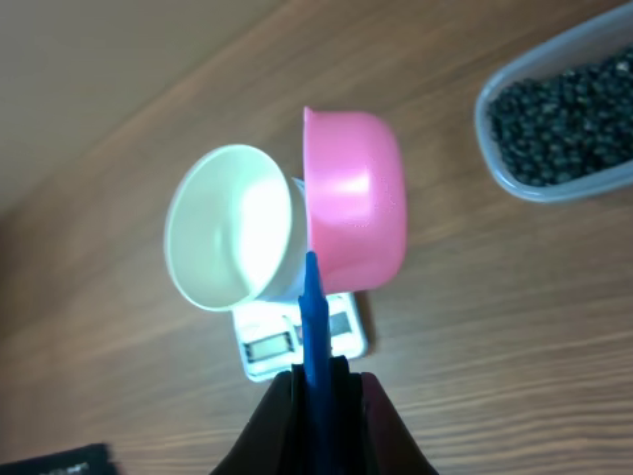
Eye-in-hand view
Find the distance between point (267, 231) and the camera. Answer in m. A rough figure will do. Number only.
0.48
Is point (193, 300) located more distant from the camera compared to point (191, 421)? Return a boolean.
False
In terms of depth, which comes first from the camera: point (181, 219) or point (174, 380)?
point (181, 219)
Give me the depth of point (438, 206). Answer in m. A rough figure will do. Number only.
0.42
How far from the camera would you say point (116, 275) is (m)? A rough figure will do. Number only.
0.68
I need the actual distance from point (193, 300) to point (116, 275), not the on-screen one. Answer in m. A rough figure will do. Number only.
0.32
